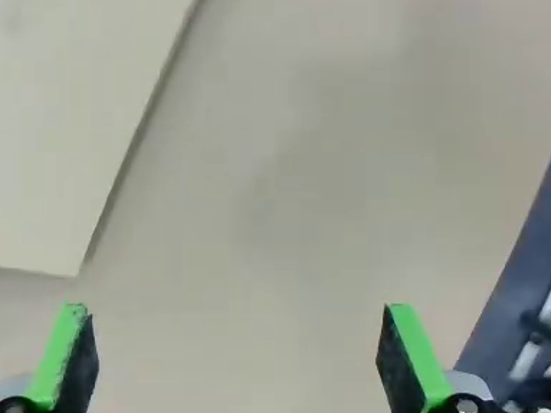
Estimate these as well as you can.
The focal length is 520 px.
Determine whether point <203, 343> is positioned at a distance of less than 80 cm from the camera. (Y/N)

Y

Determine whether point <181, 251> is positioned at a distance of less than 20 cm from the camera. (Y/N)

N

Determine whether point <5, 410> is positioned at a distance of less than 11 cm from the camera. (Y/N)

Y

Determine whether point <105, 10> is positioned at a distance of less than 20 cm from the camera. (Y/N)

N

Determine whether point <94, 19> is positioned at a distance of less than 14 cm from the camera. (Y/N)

N

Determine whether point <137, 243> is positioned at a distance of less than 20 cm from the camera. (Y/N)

N

